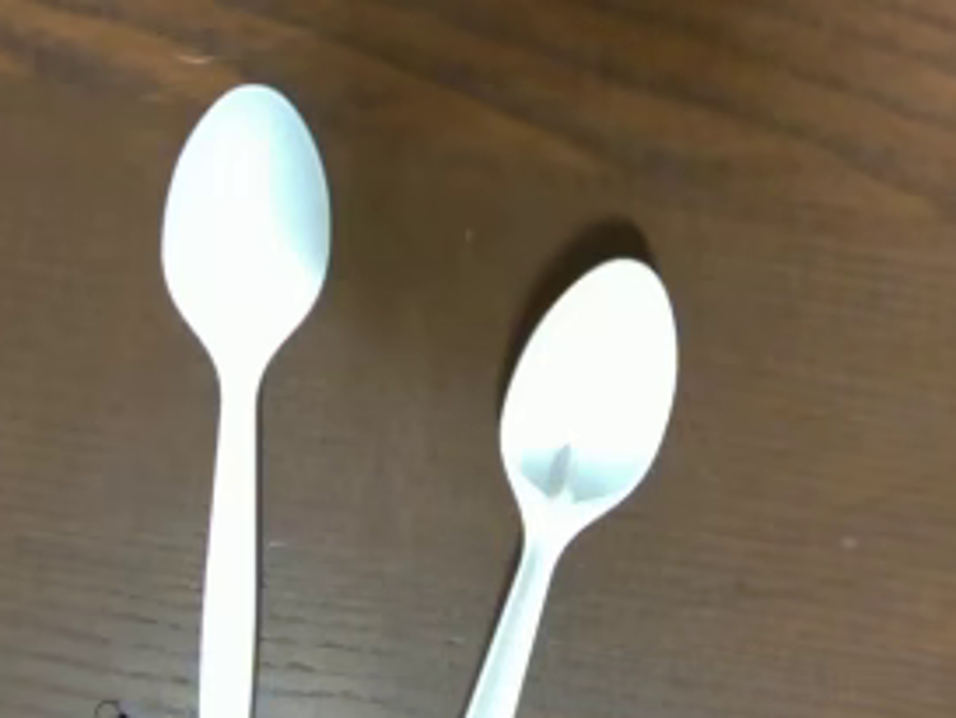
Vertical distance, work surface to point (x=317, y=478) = 0 mm
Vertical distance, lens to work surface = 272 mm
